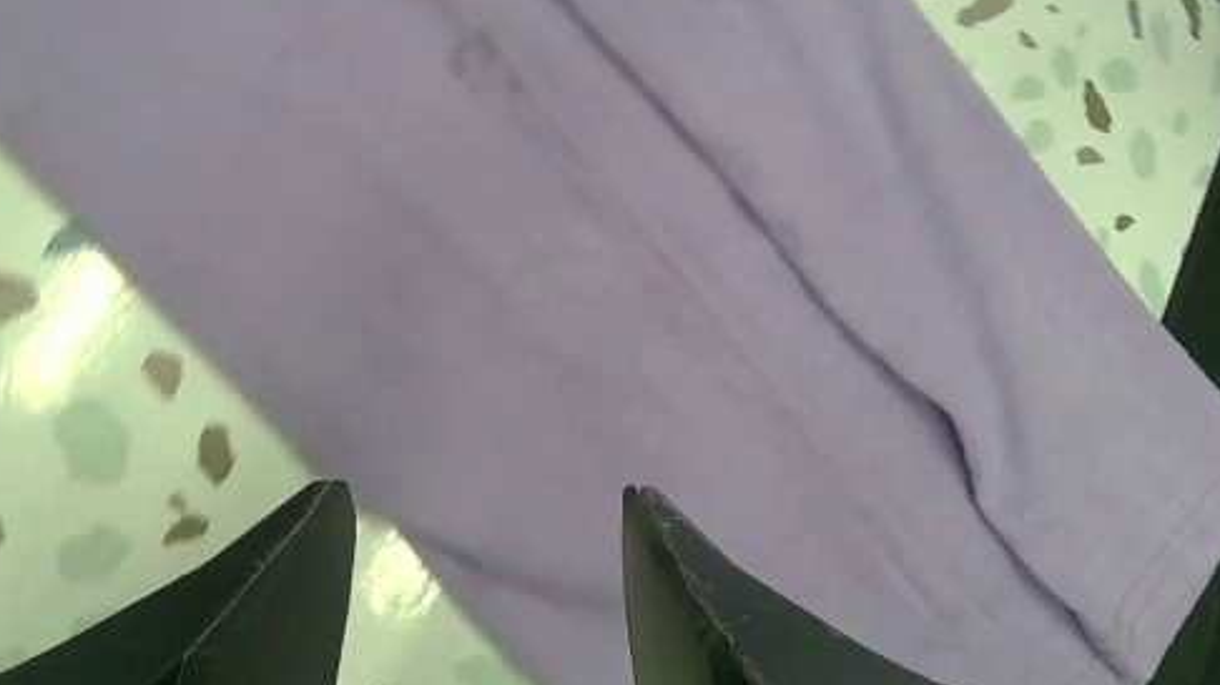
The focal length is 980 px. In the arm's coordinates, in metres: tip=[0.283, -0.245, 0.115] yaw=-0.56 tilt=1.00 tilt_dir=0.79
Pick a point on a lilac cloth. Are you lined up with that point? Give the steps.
Lilac cloth: at (475, 76)
Spot straight below the gripper: (360, 485)
Gap right in the picture ~ 0.029 m
Gap up in the picture ~ 0.112 m
Picture right, in the arm's axes = (cos(yaw), sin(yaw)) = (cos(-0.56), sin(-0.56)) = (0.847, -0.531)
Picture up, in the arm's axes = (-sin(yaw), cos(yaw)) = (0.531, 0.847)
Move = gap right * picture right + gap up * picture up = 0.029 * (0.847, -0.531) + 0.112 * (0.531, 0.847) = (0.084, 0.079) m
New position = tip + move = (0.283, -0.245) + (0.084, 0.079) = (0.367, -0.166) m
Length of the move = sqrt(0.084**2 + 0.079**2) = 0.115 m
Lined up (within 0.02 m)? 0.115 >= 0.02, so no
